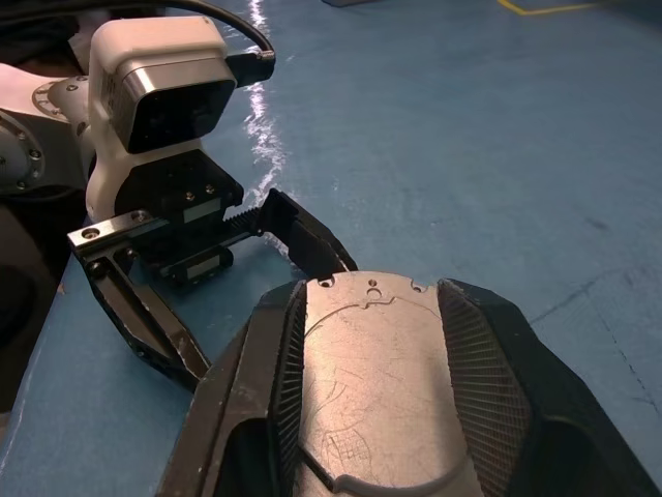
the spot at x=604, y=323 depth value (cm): 18.6
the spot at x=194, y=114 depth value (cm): 16.0
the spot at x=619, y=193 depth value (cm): 24.6
